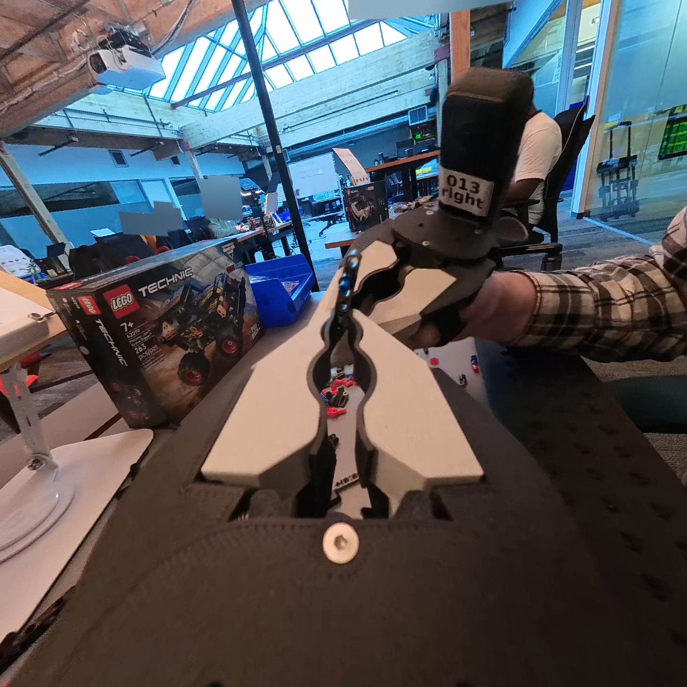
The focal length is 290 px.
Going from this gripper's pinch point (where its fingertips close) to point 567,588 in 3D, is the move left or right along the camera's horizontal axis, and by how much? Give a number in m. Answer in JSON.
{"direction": "right", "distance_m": 0.037}

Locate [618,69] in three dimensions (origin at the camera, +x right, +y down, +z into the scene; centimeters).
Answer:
(272.5, -271.1, 285.3)

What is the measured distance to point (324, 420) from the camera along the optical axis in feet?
0.253

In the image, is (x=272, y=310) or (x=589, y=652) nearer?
(x=589, y=652)

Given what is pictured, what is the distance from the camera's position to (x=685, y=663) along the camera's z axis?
0.401 ft

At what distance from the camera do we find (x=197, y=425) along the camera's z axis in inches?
2.97

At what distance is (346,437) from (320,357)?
0.221 metres

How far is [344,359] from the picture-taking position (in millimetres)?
155

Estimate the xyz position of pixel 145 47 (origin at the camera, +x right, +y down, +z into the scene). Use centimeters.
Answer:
(-227.9, -340.8, 331.7)

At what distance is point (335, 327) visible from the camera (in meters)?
0.136

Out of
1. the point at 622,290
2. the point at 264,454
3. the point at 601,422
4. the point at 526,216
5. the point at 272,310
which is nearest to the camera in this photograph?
the point at 264,454

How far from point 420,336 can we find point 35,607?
0.346m

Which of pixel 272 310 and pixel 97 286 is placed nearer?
pixel 97 286

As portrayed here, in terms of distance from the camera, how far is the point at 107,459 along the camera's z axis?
34.5cm

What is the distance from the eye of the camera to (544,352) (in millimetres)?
315

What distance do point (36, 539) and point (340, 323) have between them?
364 mm

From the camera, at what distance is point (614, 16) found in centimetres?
267.1

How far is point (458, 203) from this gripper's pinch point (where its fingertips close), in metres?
0.134

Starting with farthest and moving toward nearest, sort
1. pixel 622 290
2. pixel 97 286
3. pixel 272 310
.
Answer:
pixel 272 310 > pixel 97 286 > pixel 622 290

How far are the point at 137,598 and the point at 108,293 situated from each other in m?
0.342

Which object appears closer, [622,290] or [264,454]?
[264,454]

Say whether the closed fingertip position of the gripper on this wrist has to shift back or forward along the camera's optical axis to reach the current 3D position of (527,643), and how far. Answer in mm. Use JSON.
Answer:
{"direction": "back", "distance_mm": 113}

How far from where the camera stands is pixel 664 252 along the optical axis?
27.4 centimetres

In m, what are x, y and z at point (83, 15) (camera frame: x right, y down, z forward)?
(-2.898, -3.665, 3.217)

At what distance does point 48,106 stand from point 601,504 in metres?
6.532

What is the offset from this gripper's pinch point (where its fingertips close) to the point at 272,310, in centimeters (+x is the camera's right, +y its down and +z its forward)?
(-14.4, -5.2, 43.3)

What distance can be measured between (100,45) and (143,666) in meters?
5.347
